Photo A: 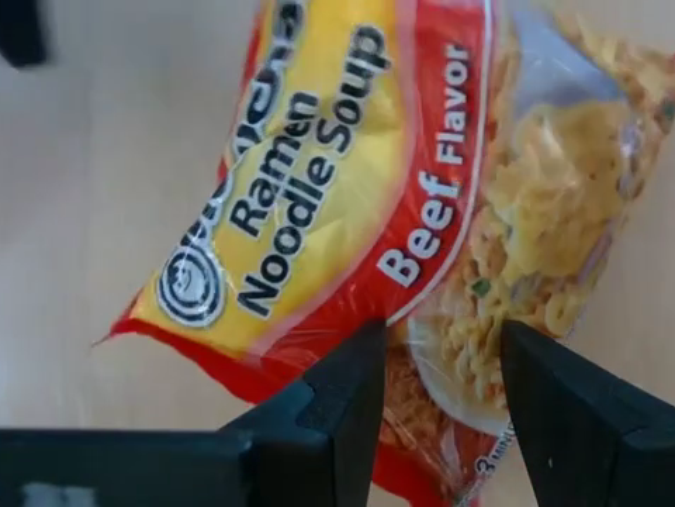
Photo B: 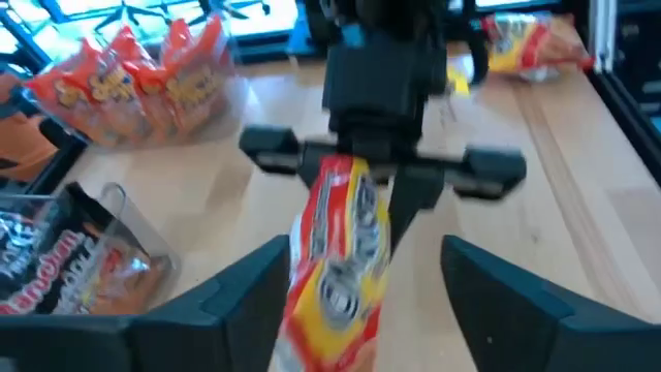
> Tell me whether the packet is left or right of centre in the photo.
left
